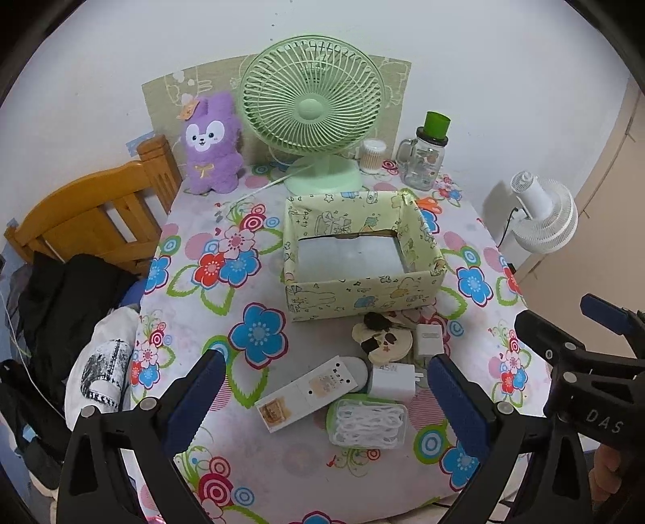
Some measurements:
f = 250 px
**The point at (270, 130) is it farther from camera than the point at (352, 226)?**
nope

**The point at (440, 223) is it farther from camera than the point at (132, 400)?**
yep

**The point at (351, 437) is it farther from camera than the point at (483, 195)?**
nope

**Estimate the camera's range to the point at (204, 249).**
40.9 centimetres

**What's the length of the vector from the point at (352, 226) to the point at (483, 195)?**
67.9 centimetres

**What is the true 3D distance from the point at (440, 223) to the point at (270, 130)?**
37.4 centimetres

